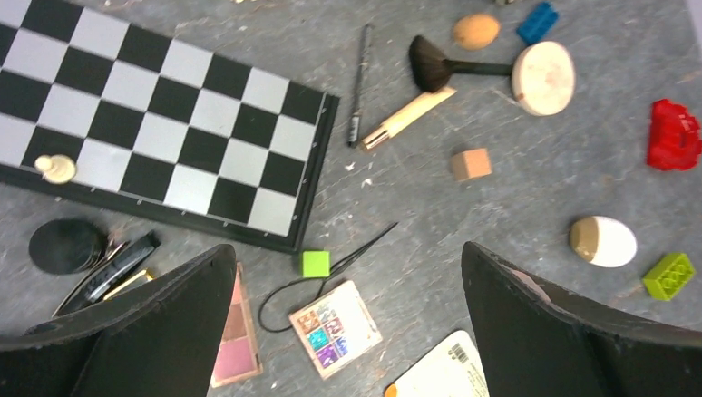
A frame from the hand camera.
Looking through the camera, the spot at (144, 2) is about 0.375 meters away.
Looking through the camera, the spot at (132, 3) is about 0.372 meters away.
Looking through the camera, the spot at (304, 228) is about 0.354 meters away.
